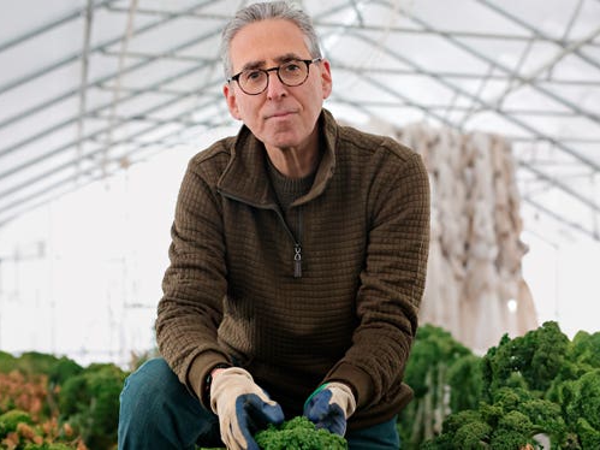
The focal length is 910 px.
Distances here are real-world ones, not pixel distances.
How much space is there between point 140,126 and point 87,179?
137cm

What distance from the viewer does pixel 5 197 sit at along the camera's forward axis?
983 centimetres

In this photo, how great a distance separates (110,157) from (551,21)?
5.42m

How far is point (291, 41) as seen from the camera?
161cm

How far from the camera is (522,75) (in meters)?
9.11

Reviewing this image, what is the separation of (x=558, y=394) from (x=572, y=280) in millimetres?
6733

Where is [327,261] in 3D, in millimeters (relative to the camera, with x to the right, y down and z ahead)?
(51, 68, 1682)

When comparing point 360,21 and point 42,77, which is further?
point 360,21

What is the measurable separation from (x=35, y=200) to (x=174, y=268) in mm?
9717

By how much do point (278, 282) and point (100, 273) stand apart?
8.39m

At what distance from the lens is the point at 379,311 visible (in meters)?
1.63

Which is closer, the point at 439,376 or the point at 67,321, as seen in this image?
the point at 439,376

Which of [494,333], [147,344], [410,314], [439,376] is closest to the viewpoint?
[410,314]

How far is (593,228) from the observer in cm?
1151

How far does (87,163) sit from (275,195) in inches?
363

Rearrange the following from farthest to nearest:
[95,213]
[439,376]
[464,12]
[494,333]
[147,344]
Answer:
1. [95,213]
2. [464,12]
3. [494,333]
4. [147,344]
5. [439,376]

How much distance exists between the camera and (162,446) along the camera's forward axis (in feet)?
5.53

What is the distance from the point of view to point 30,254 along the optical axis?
35.0ft

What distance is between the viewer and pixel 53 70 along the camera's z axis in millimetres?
6931

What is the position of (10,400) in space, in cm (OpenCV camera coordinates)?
(-83, 50, 260)

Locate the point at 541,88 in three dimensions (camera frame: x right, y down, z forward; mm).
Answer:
(2495, -1409, 9338)

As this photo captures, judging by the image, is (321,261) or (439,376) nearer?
(321,261)

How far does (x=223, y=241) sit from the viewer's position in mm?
1726
